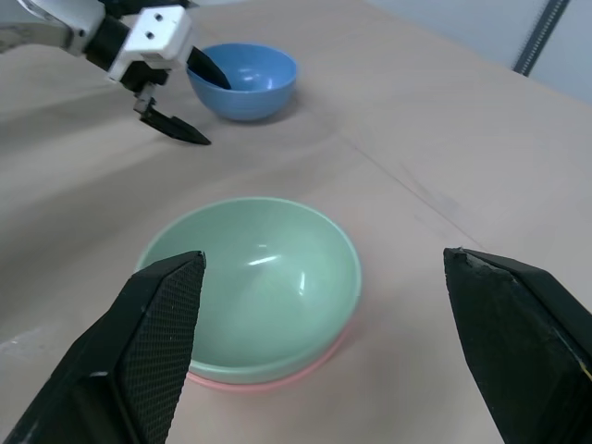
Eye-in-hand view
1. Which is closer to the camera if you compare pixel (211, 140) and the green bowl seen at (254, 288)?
green bowl seen at (254, 288)
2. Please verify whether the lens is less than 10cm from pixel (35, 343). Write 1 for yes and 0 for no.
0
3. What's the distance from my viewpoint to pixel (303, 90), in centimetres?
49.2
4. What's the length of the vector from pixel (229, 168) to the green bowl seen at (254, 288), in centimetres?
15.3
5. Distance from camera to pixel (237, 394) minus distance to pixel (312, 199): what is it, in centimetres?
-13.4
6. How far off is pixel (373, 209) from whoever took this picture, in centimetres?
34.7
